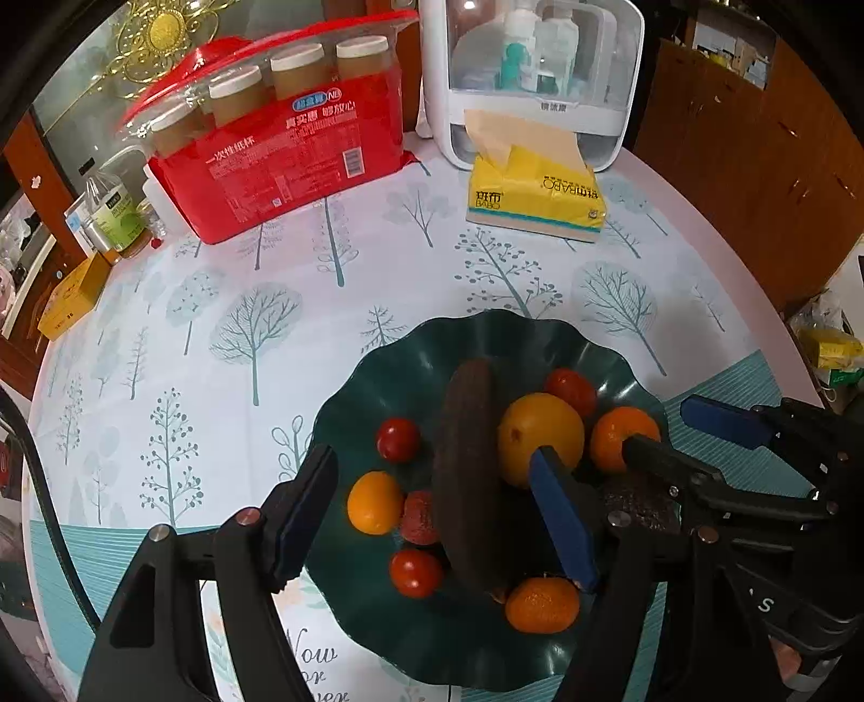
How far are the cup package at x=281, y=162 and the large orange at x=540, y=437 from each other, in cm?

~35.5 cm

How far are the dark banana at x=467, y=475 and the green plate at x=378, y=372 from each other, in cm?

~9.4 cm

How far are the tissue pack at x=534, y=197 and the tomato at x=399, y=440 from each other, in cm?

~24.4 cm

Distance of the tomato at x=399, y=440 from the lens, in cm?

About 18.8 cm.

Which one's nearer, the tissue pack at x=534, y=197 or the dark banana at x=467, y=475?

The dark banana sits closer.

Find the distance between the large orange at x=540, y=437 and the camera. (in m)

It's roughly 0.158 m from the lens.

